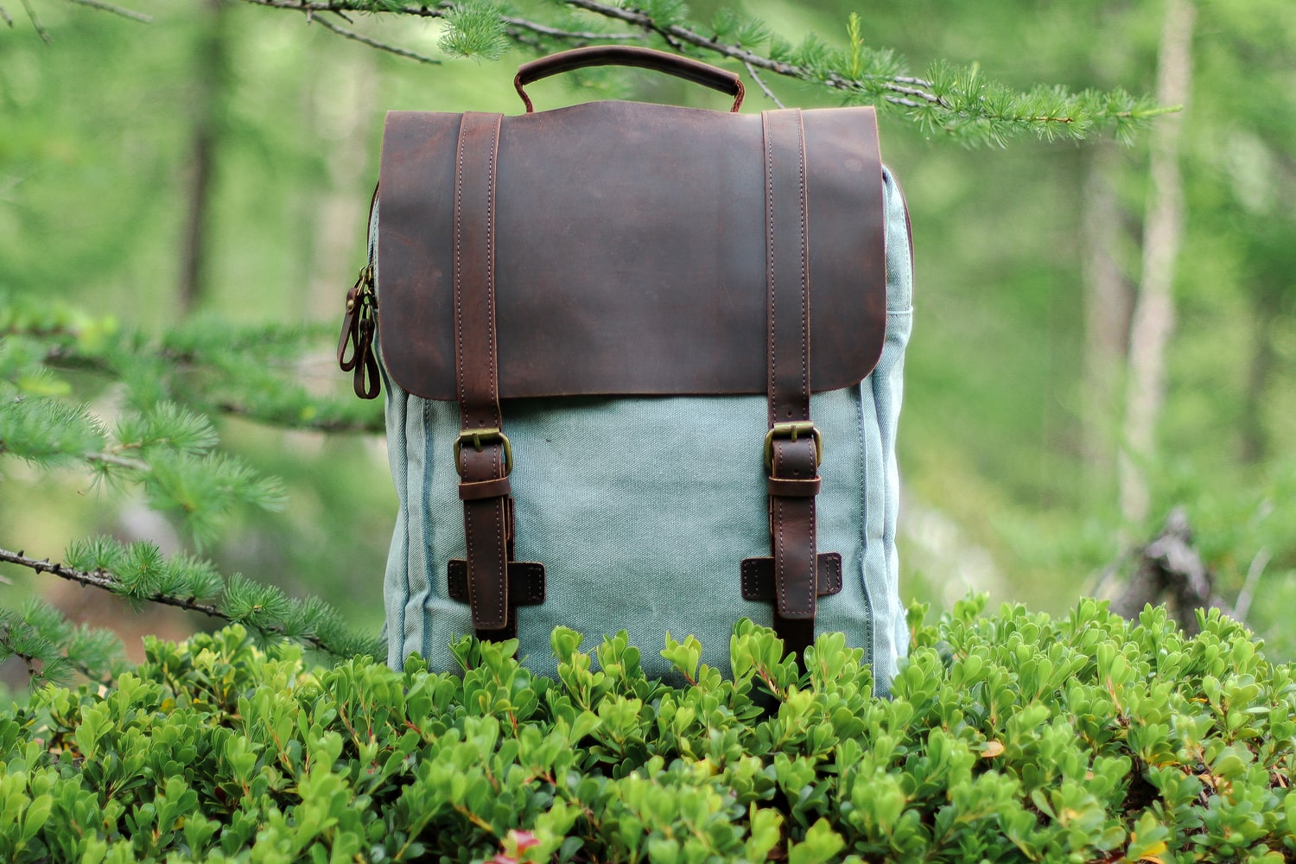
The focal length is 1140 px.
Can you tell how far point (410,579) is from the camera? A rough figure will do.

0.70m

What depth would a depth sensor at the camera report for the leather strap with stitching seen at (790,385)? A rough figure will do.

0.66m

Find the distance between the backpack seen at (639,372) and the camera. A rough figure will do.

0.66m

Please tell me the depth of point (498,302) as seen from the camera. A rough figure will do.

0.67m

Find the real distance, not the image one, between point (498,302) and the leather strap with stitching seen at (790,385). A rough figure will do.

0.18m

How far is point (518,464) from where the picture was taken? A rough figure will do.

0.68m

